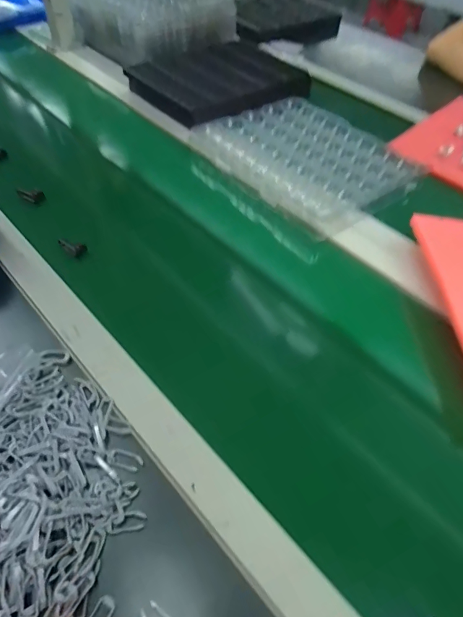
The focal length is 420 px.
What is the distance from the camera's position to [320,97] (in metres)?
0.844

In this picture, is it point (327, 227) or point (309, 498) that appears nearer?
point (327, 227)

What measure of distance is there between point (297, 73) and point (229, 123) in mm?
206

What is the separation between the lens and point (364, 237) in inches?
22.59

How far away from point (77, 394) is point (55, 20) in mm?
818

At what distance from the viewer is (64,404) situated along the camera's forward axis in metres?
0.391

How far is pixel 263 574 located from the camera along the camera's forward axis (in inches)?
12.62

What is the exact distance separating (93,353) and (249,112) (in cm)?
50.7

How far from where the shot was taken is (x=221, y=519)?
1.117 ft

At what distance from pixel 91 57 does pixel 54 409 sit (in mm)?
816

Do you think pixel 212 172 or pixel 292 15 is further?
pixel 292 15

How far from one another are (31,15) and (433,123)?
3.033 feet

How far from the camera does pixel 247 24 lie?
93.6 cm

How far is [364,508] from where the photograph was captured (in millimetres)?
924

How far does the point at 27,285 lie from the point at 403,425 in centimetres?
81.7

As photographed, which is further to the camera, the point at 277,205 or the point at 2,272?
the point at 277,205

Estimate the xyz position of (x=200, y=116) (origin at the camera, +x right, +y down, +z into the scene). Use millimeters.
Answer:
(-51, -323, 711)

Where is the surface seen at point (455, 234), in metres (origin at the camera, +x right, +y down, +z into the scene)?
(0.269, -0.090, 0.508)

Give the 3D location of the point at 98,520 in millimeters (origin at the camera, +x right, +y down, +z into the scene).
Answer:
(-103, 165, 329)

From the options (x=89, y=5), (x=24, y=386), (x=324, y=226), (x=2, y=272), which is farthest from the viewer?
(x=89, y=5)

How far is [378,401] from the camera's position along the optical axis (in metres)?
0.974

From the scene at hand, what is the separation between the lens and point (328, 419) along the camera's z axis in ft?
3.336

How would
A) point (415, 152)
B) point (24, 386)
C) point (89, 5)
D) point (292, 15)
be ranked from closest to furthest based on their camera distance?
1. point (24, 386)
2. point (415, 152)
3. point (89, 5)
4. point (292, 15)
